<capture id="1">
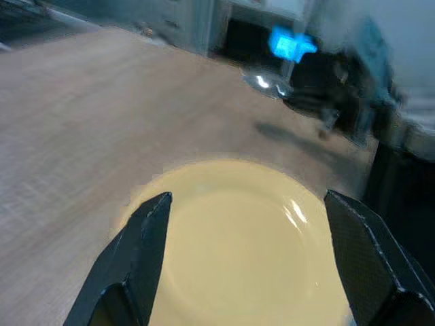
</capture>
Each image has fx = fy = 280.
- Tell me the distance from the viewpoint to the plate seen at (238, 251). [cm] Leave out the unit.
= 23.6
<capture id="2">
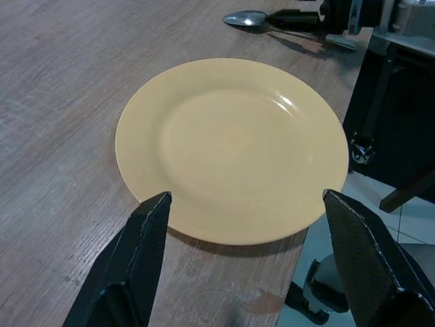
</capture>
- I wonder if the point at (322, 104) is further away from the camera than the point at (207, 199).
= yes
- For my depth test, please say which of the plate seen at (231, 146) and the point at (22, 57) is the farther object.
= point at (22, 57)
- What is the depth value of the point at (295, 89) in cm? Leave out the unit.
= 28.2
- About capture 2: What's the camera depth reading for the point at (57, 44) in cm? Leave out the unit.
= 32.3
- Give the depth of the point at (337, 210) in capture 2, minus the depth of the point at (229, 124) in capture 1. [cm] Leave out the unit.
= -29.4
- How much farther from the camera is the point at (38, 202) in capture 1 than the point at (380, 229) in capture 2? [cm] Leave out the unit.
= 17.6
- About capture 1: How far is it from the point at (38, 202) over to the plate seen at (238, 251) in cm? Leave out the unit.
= 18.7
